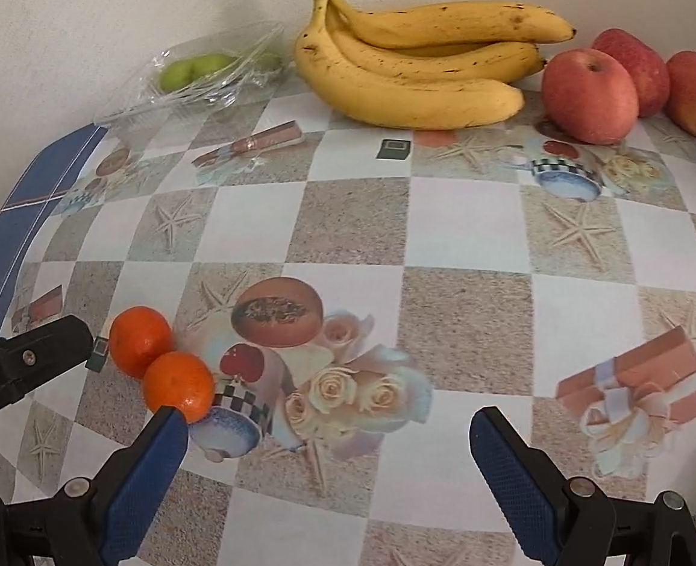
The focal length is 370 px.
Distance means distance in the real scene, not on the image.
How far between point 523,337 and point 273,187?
0.174 m

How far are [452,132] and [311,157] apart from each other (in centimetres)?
9.7

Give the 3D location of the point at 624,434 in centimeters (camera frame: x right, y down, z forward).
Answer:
(12.8, 6.5, 12.3)

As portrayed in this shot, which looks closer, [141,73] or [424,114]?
[424,114]

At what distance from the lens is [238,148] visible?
27.0 cm

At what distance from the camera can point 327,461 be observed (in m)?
0.148

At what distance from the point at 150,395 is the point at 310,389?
7.7 cm

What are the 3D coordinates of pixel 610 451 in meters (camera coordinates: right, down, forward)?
(0.119, 0.072, 0.121)

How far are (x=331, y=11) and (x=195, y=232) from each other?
0.667 ft

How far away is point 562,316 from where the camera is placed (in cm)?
15.6

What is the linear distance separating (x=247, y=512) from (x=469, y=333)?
13.2 cm

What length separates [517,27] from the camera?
20.3 centimetres

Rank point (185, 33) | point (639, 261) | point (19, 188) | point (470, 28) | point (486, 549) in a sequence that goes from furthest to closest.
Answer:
point (19, 188)
point (185, 33)
point (470, 28)
point (639, 261)
point (486, 549)

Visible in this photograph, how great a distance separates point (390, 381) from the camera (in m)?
0.160

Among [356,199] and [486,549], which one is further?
[356,199]

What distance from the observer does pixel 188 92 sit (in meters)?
0.243

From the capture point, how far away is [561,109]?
0.194 meters

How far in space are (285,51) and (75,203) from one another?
0.264 metres

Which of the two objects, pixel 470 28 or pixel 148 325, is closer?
pixel 148 325

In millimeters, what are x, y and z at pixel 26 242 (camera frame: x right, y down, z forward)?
(-371, -57, 308)

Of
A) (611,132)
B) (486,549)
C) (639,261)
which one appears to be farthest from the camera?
(611,132)

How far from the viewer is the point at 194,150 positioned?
287 millimetres

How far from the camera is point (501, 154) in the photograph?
0.211 metres
